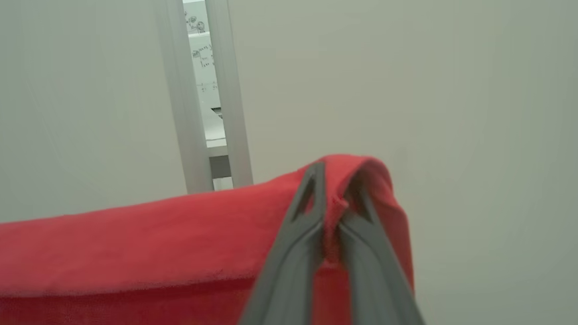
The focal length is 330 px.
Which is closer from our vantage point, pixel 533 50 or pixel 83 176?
pixel 533 50

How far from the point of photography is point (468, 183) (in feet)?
1.62

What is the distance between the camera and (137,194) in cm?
55.5

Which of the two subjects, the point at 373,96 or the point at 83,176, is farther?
the point at 83,176

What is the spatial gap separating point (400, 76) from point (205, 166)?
1.110ft

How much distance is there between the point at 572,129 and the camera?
1.544 ft

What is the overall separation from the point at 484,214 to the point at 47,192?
0.71 meters

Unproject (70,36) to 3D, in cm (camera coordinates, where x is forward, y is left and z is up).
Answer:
(52.7, 34.4, 19.9)

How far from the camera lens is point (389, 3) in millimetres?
472

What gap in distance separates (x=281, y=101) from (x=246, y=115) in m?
0.06

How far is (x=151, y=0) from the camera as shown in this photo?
507mm

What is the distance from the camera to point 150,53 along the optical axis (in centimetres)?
52.0

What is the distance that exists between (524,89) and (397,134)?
0.691 ft

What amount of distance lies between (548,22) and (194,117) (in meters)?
0.57

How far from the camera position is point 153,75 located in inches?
20.65

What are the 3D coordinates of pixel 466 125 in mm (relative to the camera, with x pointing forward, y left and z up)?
(486, -276, 58)

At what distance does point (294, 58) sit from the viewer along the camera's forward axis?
0.50m

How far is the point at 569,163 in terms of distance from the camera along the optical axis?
47.6cm

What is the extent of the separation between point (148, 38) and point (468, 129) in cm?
51.8

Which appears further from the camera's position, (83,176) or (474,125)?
(83,176)

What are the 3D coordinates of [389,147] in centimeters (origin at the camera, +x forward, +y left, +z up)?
(50.0, -15.7, 2.4)
